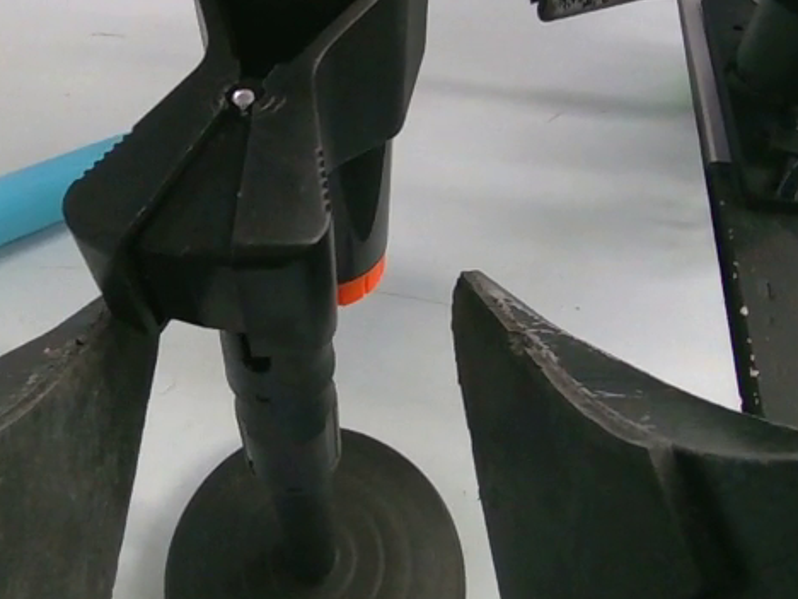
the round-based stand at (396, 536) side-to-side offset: 1.3 inches right.
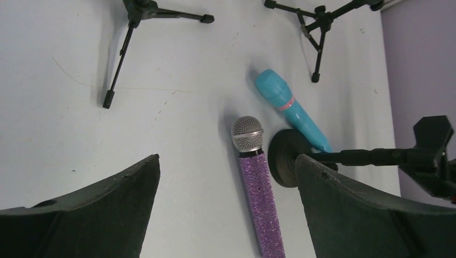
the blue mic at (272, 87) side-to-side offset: 2.9 inches right.
